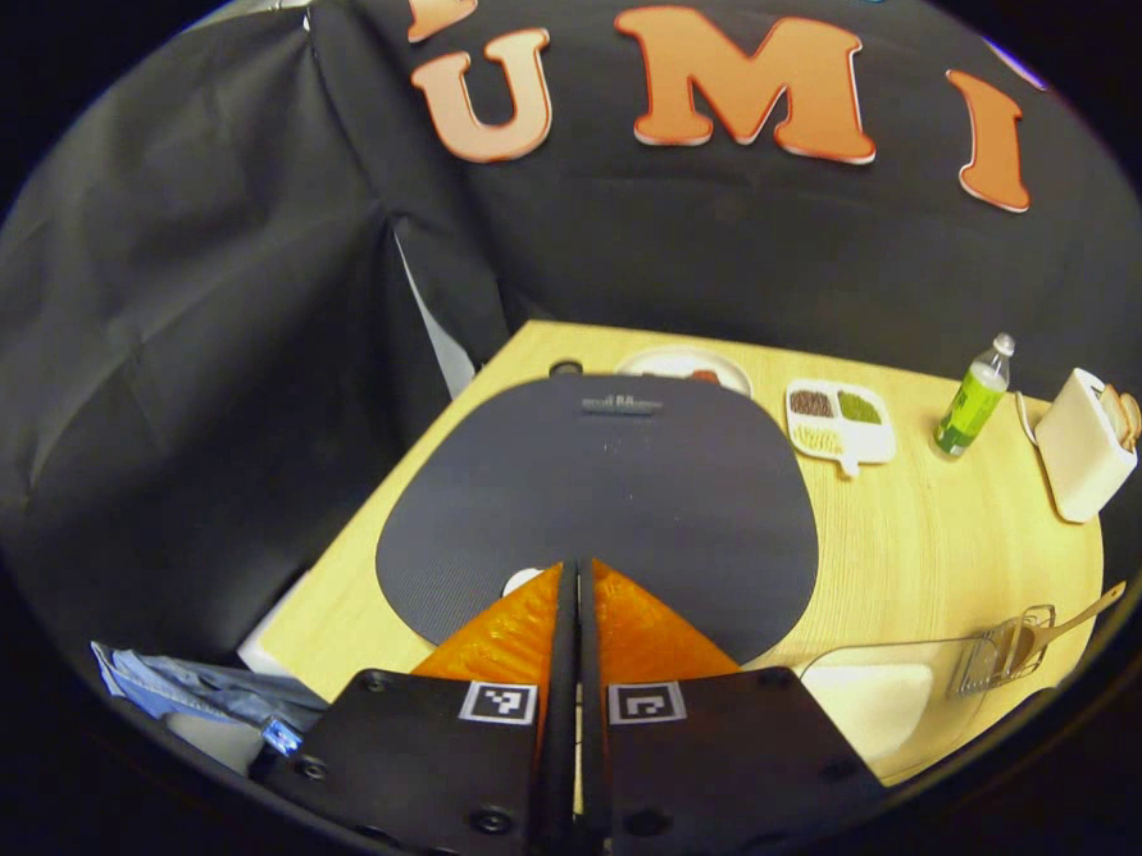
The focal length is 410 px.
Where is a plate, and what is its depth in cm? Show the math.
Position in the image: (670, 360)
Endpoints: (632, 356), (746, 376)
Apparent size = sqrt((746 - 632)^2 + (376 - 356)^2) = 116 px
Physical size ≈ 18.2 cm
Distance = focal length * physical size / apparent size = 410 * 18.2 / 116 = 64.3 cm
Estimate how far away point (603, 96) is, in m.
0.46
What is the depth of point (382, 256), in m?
0.84
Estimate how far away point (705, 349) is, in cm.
67.9
